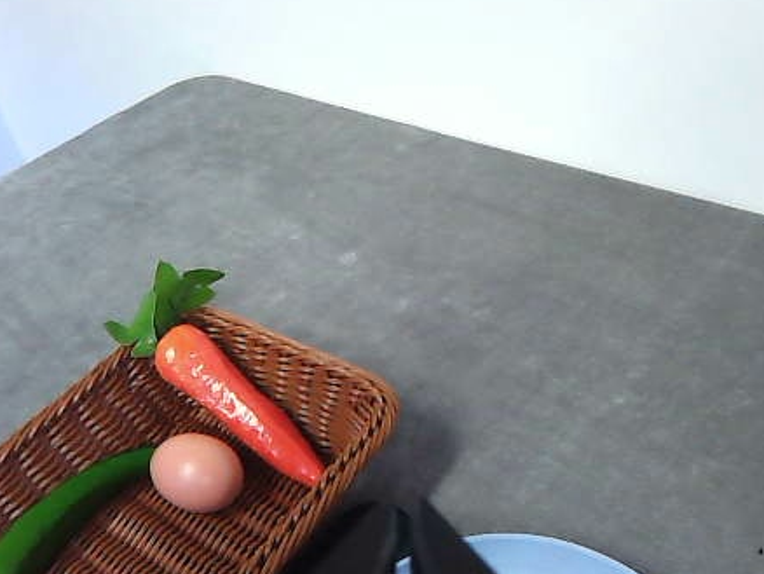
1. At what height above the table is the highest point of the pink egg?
Its top is 0.056m up.
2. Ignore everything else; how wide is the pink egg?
About 0.051m across.
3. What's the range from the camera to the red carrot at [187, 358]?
It's about 0.482m away.
